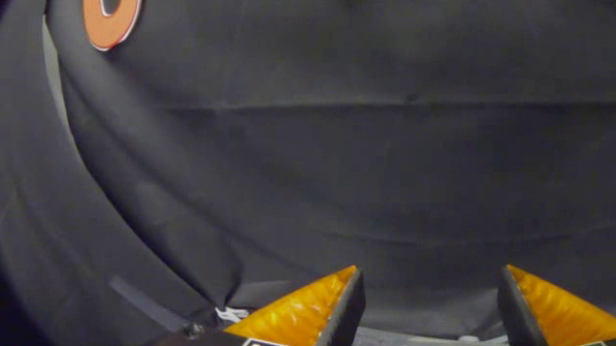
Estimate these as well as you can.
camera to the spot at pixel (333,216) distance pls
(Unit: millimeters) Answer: 486
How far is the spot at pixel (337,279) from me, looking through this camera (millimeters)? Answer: 151
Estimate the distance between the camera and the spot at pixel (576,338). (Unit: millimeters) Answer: 60
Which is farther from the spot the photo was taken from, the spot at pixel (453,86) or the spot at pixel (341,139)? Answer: spot at pixel (341,139)
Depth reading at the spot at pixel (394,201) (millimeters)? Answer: 418
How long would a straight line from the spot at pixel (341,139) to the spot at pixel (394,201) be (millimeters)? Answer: 122
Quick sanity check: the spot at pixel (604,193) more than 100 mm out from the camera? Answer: yes
